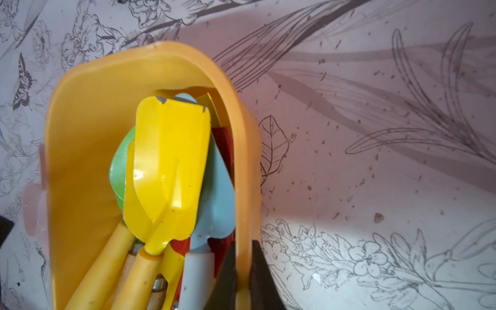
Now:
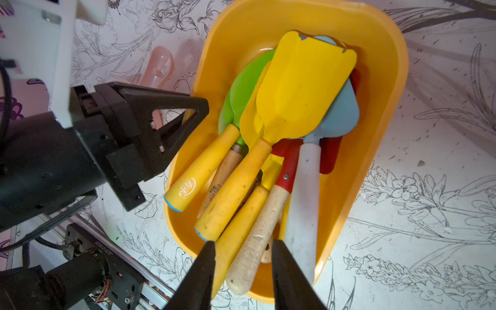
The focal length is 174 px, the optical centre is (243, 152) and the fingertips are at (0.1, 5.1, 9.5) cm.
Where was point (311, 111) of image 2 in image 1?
[194, 195]
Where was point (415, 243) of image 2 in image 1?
out of view
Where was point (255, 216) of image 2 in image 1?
out of view
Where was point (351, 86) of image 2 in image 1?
[220, 155]
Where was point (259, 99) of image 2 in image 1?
[138, 187]
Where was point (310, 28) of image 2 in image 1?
[173, 83]
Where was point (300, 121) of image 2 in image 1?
[187, 210]
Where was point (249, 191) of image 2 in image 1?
out of view
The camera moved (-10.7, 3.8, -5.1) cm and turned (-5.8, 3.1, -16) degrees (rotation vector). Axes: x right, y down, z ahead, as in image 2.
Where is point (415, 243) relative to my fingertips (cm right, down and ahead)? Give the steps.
Same point in image 1: out of view, so can't triangulate
Depth by eye ≈ 17.4 cm
Right of the camera ≈ 17.2 cm
Down from the camera ≈ 8.5 cm
Offset = (right, down, depth) - fingertips = (17.2, 8.5, 17.4) - (0.1, 5.1, 9.5) = (17.1, 3.4, 7.9) cm
Would closing now pinch that exact spot? no
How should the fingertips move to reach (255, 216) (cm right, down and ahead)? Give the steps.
Same point in image 1: out of view, so can't triangulate
Depth by eye ≈ 14.3 cm
Right of the camera ≈ 1.0 cm
Down from the camera ≈ 4.9 cm
Offset = (right, down, depth) - fingertips = (1.0, 4.9, 14.3) - (0.1, 5.1, 9.5) = (0.9, -0.2, 4.8) cm
Would closing now pinch that exact spot? no
